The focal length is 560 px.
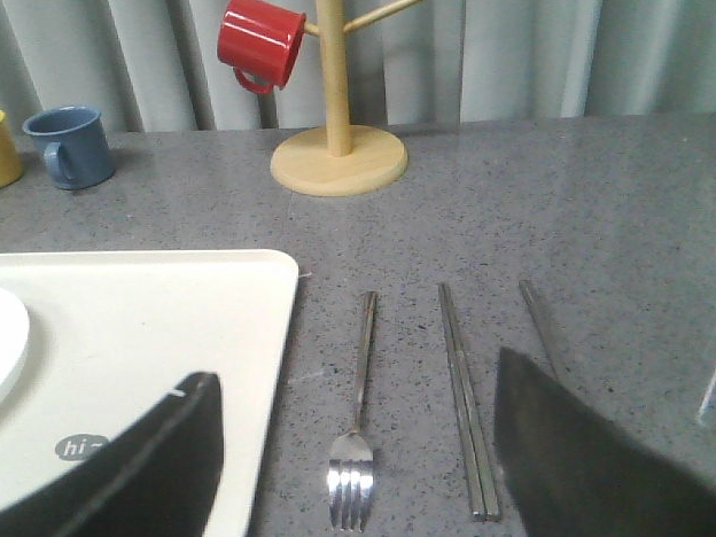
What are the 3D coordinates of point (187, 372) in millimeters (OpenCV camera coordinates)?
(-115, 70, 384)

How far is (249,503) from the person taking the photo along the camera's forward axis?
0.29 meters

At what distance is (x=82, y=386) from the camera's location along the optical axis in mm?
377

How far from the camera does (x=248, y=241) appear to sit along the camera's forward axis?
19.88 inches

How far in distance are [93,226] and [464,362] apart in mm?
373

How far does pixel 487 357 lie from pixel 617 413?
8.3 cm

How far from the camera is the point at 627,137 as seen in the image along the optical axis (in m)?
0.63

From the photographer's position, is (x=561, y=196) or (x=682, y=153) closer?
(x=561, y=196)

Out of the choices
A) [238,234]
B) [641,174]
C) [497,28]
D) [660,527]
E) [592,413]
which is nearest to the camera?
[660,527]

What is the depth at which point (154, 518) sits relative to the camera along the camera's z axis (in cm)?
8.2

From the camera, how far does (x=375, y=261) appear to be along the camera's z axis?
473 millimetres

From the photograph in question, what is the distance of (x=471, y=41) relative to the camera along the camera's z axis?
2.085 ft

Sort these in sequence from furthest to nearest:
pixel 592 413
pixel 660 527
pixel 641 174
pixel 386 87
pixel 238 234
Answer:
pixel 386 87
pixel 641 174
pixel 238 234
pixel 592 413
pixel 660 527

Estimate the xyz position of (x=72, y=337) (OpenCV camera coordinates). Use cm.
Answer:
(-20.7, 5.0, 41.3)

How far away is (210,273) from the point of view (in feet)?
1.53

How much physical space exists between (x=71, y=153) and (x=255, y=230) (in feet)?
0.71

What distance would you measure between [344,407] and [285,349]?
0.07 metres

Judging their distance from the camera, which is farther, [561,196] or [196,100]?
[196,100]

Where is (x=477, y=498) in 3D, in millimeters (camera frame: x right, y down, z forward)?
(63, 121, 305)

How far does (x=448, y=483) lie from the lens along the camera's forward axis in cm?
31.3

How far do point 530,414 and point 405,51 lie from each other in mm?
609

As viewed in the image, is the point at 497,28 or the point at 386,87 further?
the point at 386,87

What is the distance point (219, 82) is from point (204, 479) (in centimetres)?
64.6
